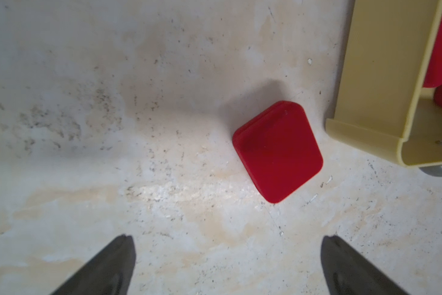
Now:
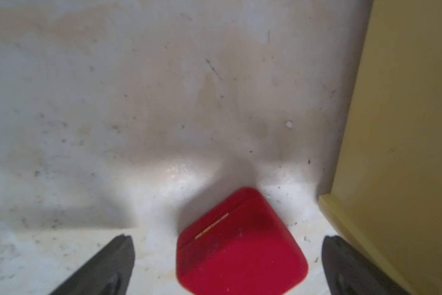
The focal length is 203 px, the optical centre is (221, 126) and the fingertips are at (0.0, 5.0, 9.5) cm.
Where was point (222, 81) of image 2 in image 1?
[275, 22]
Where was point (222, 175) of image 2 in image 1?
[267, 90]
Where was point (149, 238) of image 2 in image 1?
[211, 135]
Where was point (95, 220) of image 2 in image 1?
[181, 109]
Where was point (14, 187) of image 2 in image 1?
[139, 69]
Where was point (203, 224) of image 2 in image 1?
[253, 122]
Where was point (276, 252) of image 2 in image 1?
[305, 140]
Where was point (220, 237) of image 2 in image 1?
[269, 123]
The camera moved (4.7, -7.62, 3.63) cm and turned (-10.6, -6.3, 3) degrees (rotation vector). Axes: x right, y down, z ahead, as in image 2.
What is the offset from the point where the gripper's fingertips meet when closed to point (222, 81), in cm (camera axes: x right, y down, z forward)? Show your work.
Match in image 1: (275, 22)
Lens distortion: small
With the camera's turn undone = (275, 22) rotated by (10.6, 6.3, -3) degrees = (301, -40)
Disparity in y = -40 - 81 = -121 px
Pixels from centre = -40 - 126 = -166 px
Depth = (focal length * move down - pixels from centre * move ahead) / disparity = (203 * (-7.62) - (-166) * 3.63) / (-121) = (-1546.86 - (-602.58)) / (-121) = -944.28 / (-121) = 7.8 cm
Right of the camera = (x - centre x) * depth / focal length = (222 - 221) * 7.8 / 203 = 0.0 cm
Down from the camera = (y - centre y) * depth / focal length = (81 - 126) * 7.8 / 203 = -1.7 cm
From the fingertips = (right, down, depth) - fingertips = (0.0, -1.7, 7.8) - (0.0, 5.0, 9.5) = (0.0, -6.7, -1.7) cm
Is that point where the fingertips would close? no
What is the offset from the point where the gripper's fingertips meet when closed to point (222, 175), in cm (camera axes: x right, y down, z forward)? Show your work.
Match in image 1: (267, 90)
Lens distortion: small
With the camera's turn undone = (267, 90) rotated by (10.6, 6.3, -3) degrees = (291, 44)
Disparity in y = 44 - 175 = -131 px
Pixels from centre = 44 - 126 = -82 px
Depth = (focal length * move down - pixels from centre * move ahead) / disparity = (203 * (-7.62) - (-82) * 3.63) / (-131) = (-1546.86 - (-297.66)) / (-131) = -1249.2 / (-131) = 9.5 cm
Right of the camera ~ 0.1 cm
Down from the camera ~ 2.1 cm
From the fingertips = (right, down, depth) - fingertips = (0.1, 2.1, 9.5) - (0.0, 5.0, 9.5) = (0.1, -2.9, 0.0) cm
Is that point where the fingertips would close? no
